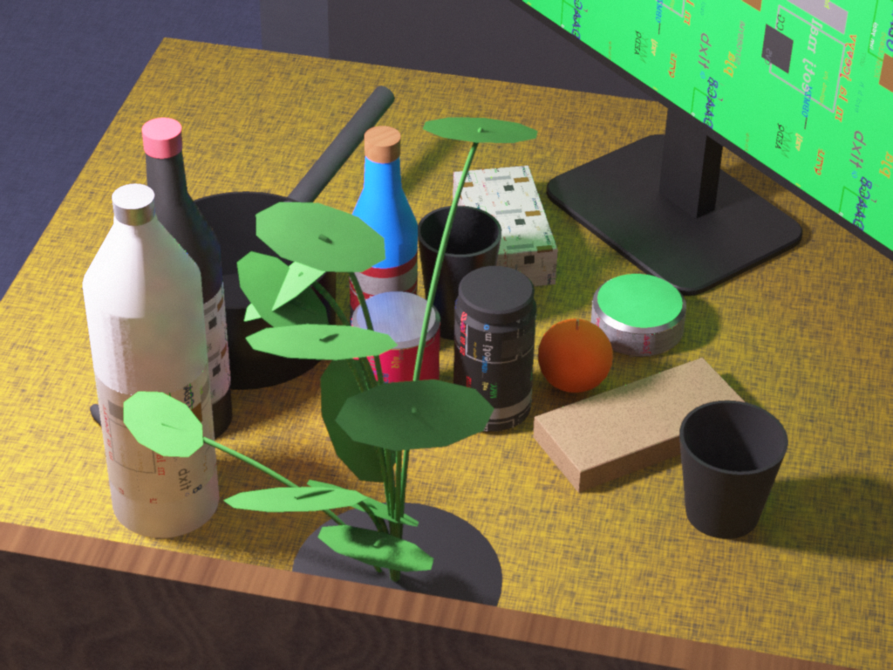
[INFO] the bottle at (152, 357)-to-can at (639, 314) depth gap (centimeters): 30
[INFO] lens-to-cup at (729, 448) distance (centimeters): 163
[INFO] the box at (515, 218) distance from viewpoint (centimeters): 186
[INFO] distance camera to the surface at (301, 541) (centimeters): 160
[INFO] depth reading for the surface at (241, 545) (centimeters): 159
